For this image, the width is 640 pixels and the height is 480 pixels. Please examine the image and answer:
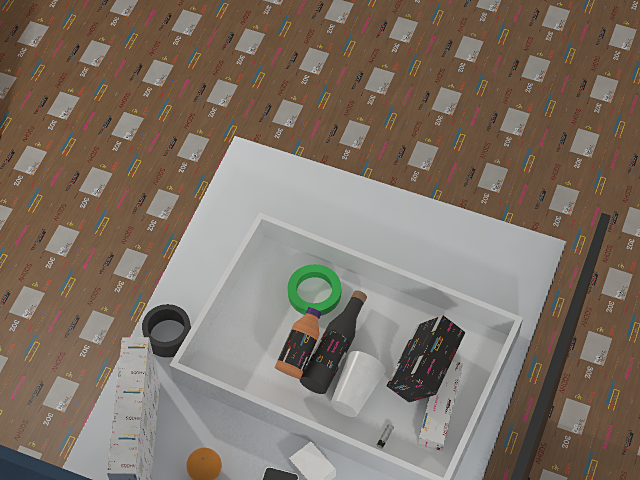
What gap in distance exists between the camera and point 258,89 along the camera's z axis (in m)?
4.373

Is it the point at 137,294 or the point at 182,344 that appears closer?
the point at 182,344

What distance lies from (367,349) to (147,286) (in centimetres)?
127.1

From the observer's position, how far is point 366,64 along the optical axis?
442.0 centimetres

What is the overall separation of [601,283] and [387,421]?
4.554 ft

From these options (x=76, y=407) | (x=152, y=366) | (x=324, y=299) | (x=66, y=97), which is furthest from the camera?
(x=66, y=97)

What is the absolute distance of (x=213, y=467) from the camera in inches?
106.35

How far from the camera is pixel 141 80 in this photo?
4.397 m

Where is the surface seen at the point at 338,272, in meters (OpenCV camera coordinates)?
(0.039, 0.069, 2.985)

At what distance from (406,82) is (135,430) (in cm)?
207.3

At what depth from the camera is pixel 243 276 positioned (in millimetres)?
2982

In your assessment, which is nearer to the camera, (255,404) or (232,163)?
(255,404)

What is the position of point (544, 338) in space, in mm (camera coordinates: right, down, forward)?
(627, 275, 3907)

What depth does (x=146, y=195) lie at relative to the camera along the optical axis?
164.22 inches

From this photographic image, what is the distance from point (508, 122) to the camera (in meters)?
4.296

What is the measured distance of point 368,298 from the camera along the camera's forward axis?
9.681ft

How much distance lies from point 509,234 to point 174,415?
0.821 m
